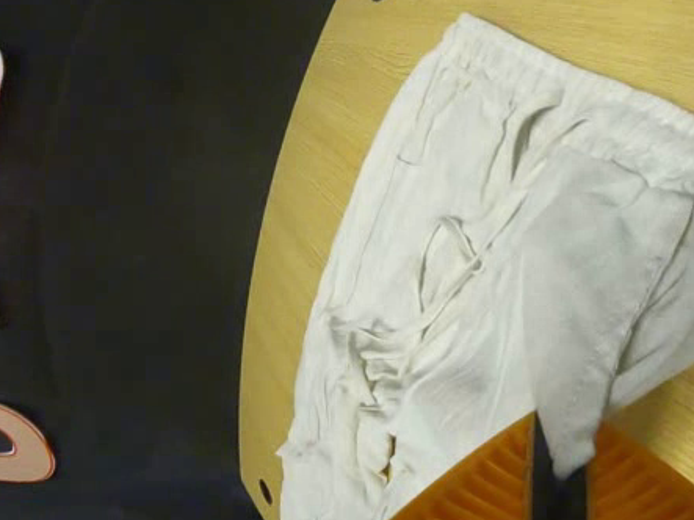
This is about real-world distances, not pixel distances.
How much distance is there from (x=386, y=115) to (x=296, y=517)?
534 mm

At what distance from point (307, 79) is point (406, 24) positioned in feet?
0.721

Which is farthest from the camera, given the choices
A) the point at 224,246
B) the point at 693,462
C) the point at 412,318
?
the point at 224,246

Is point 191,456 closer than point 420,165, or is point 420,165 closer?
point 420,165

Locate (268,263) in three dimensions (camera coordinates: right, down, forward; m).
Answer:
(-0.101, 0.007, 0.637)

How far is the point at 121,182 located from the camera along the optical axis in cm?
61.0

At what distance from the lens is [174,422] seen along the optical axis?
799 millimetres

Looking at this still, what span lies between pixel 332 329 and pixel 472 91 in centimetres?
24.9

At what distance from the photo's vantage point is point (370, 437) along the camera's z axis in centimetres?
37.1

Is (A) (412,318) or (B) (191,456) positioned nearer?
(A) (412,318)

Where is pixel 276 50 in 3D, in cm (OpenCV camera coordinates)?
(-10.7, -28.3, 57.9)

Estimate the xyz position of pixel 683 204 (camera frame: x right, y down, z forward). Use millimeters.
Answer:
(124, -22, 154)

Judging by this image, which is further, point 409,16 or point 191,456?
point 191,456

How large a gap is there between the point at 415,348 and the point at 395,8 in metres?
0.344

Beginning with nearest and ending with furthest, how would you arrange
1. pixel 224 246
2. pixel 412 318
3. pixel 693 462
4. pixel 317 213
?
pixel 693 462
pixel 412 318
pixel 317 213
pixel 224 246

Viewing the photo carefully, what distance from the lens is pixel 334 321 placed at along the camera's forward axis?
0.432 meters

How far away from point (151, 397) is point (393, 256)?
61.0cm

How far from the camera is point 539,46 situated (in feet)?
0.831

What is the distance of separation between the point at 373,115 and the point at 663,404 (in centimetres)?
34.5

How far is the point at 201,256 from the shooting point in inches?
26.58

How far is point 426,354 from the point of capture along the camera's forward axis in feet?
1.023

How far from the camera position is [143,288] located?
2.221 feet

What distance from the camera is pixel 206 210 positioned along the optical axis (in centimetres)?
64.8
